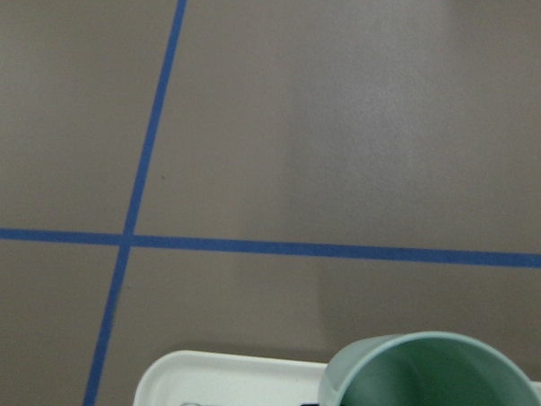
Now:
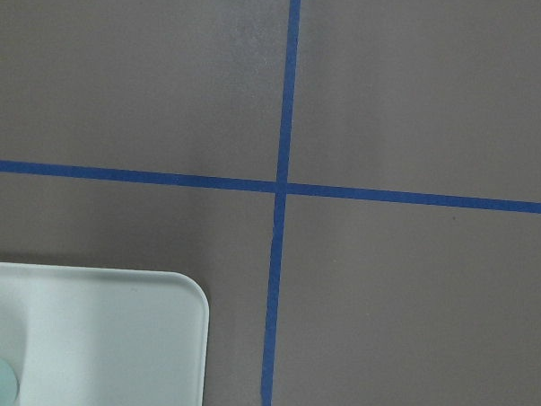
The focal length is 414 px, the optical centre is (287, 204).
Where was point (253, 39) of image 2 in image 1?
out of view
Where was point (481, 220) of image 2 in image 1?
out of view
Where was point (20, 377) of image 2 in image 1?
out of view
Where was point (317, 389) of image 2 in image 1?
out of view
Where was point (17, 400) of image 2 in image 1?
out of view
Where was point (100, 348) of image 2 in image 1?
out of view
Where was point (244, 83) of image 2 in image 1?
out of view
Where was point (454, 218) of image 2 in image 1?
out of view
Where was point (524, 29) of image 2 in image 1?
out of view
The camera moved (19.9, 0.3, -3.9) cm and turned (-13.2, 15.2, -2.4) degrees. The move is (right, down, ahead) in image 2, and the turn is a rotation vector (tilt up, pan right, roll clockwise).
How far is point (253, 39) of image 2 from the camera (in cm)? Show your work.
In image 1: out of view, so can't triangulate
Estimated depth ≈ 38.7 cm
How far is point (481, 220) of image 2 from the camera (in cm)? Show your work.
In image 1: out of view, so can't triangulate
Estimated depth ≈ 39.2 cm
